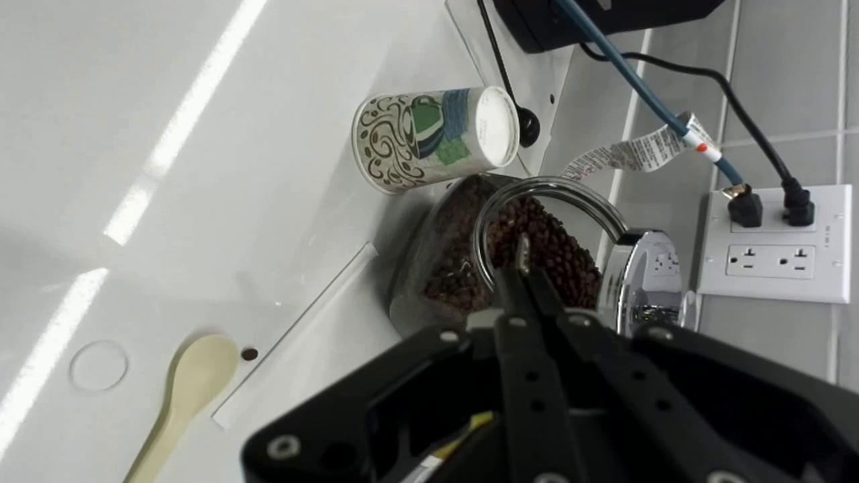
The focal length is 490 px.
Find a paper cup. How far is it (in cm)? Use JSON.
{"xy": [437, 136], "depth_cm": 36.6}
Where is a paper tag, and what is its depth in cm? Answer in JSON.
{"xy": [642, 153], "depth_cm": 45.9}
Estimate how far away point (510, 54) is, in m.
0.589
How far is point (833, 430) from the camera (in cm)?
9.0
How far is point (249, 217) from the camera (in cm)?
33.6
